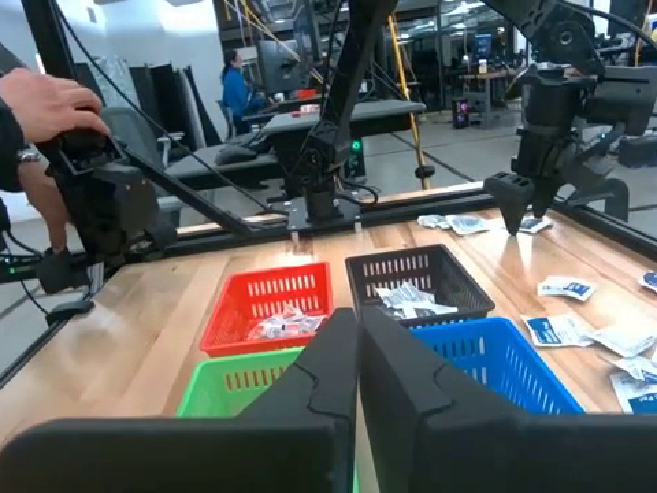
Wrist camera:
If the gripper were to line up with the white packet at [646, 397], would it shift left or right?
Right.
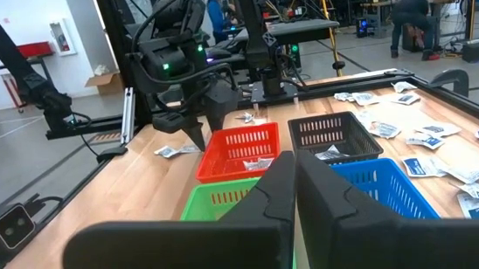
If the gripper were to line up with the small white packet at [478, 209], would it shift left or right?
Right.
